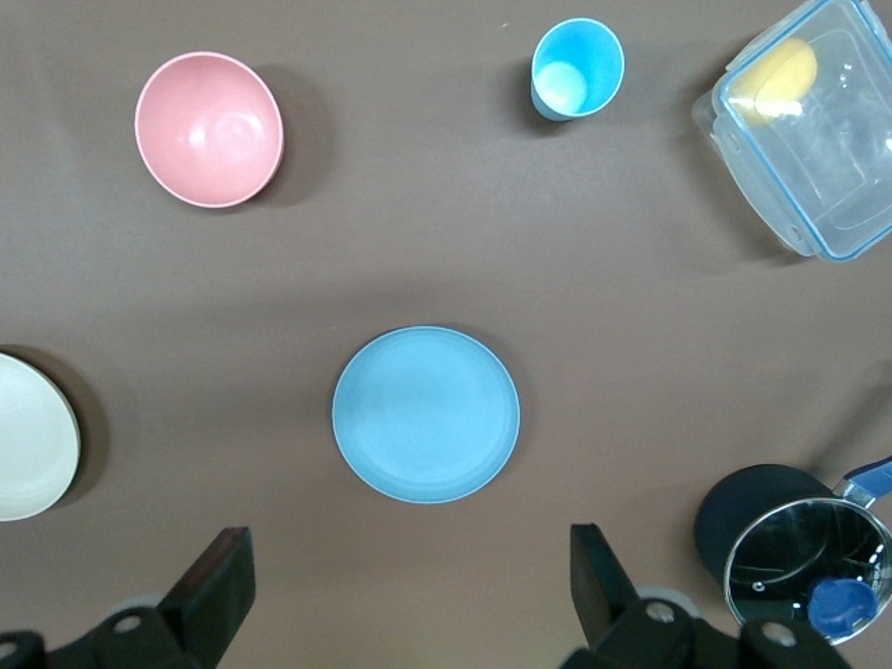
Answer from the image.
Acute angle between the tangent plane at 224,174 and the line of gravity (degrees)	74°
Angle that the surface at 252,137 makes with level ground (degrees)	8°
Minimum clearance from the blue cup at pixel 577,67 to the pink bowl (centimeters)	23cm
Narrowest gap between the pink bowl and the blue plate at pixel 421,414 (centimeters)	19cm
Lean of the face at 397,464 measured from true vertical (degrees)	77°
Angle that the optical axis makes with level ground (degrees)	79°
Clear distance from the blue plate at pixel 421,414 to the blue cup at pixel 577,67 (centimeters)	22cm
